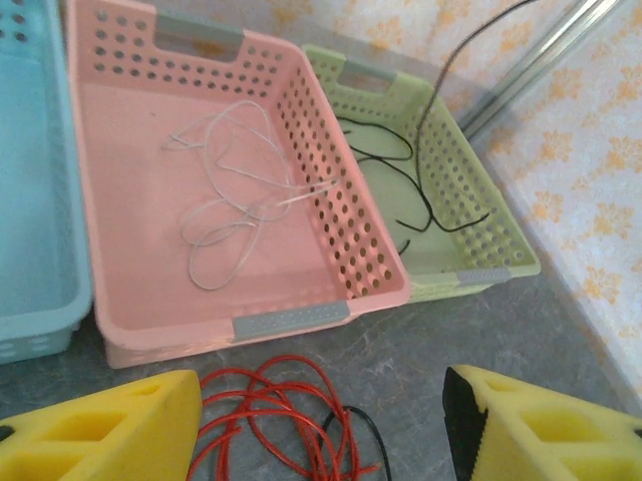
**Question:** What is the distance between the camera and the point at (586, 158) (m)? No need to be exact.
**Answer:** 0.58 m

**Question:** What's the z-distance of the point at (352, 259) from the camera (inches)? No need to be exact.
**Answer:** 14 in

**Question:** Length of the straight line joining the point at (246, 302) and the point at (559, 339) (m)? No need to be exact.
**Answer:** 0.42 m

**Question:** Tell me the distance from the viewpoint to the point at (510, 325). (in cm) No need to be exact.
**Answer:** 47 cm

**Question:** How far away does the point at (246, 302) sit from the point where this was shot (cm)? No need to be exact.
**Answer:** 32 cm

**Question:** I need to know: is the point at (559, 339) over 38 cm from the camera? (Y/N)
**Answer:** Y

